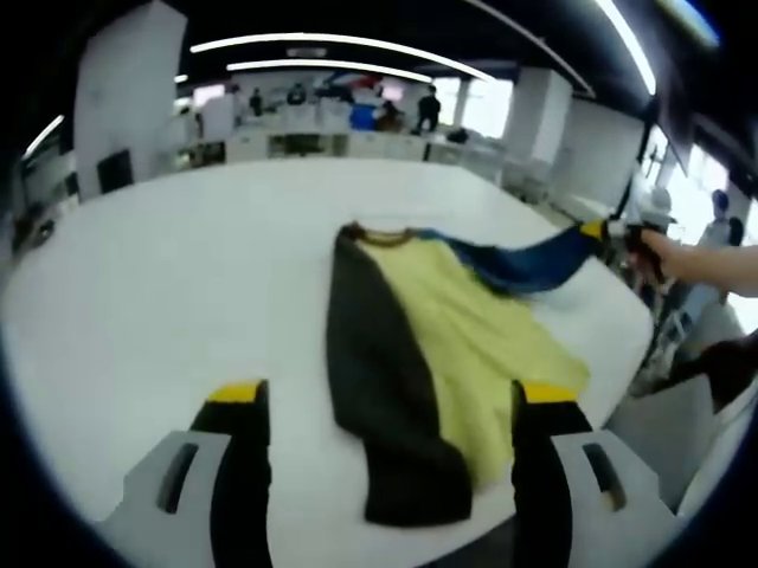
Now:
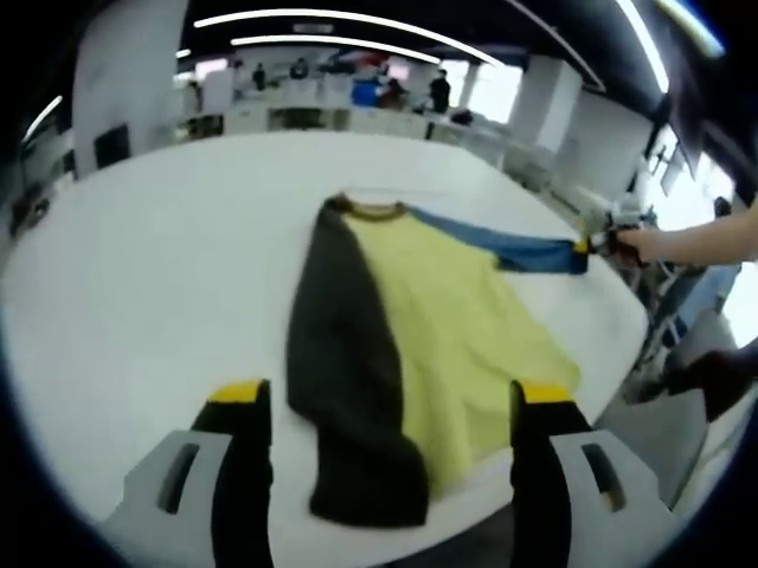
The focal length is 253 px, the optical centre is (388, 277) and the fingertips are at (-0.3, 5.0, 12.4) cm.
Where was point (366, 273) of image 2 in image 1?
[389, 298]
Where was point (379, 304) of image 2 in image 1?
[406, 326]
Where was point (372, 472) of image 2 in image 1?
[419, 478]
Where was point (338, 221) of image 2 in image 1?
[355, 250]
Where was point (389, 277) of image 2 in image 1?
[409, 300]
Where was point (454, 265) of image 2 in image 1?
[467, 284]
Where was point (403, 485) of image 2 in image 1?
[447, 487]
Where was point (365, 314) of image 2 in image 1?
[393, 337]
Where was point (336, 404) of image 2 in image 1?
[376, 419]
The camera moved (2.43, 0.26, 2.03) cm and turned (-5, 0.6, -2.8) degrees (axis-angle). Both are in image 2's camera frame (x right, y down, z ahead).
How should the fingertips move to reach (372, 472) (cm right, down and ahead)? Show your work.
Same point in image 1: (419, 478)
Lens distortion: too large to triangulate
Depth ≈ 14.9 cm
Right of the camera ≈ -1.2 cm
Down from the camera ≈ 14.9 cm
Offset = (right, down, depth) − fingertips = (-1.2, 14.9, 14.9) − (-0.3, 5.0, 12.4) = (-0.9, 9.9, 2.5) cm
If I closed now, would that point be between the fingertips? no
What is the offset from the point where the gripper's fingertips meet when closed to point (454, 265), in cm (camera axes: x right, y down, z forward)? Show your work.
Same point in image 1: (467, 284)
Lens distortion: too large to triangulate
Depth ≈ 36.5 cm
Right of the camera ≈ 9.7 cm
Down from the camera ≈ -1.7 cm
Offset = (right, down, depth) − fingertips = (9.7, -1.7, 36.5) − (-0.3, 5.0, 12.4) = (10.0, -6.7, 24.1) cm
If I closed now, would that point be between the fingertips? no
